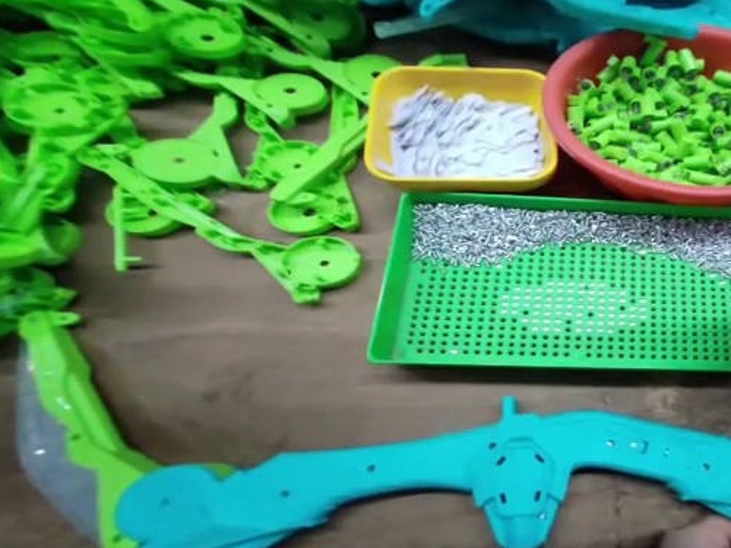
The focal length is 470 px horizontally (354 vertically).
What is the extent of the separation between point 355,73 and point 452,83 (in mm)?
85

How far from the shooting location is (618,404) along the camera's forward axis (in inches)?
10.24

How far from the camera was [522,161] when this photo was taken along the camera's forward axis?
13.03 inches

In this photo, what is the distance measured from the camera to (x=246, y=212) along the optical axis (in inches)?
16.15

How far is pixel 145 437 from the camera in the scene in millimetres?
365

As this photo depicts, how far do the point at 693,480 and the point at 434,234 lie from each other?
25.5 centimetres

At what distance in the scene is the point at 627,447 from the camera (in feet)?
0.742

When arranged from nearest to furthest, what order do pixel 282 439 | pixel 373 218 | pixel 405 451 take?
pixel 405 451
pixel 282 439
pixel 373 218

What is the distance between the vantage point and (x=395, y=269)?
1.042 ft

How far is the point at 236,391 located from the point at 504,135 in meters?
0.279

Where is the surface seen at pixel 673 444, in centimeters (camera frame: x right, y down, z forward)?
(15.7, 12.8, 21.7)

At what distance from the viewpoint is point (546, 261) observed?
0.305m

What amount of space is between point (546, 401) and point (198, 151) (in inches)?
12.81

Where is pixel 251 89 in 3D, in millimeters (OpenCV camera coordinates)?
(-68, -170, 427)

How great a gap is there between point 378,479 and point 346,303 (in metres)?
0.147

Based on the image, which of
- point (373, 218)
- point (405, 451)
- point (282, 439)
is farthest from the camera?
point (373, 218)

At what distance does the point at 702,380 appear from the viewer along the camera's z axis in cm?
24.3

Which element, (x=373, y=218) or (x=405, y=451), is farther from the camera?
(x=373, y=218)

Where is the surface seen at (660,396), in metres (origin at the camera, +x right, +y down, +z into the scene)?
(0.170, 0.103, 0.251)

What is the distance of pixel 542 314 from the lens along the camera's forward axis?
0.292m

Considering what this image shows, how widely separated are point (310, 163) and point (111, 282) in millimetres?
161
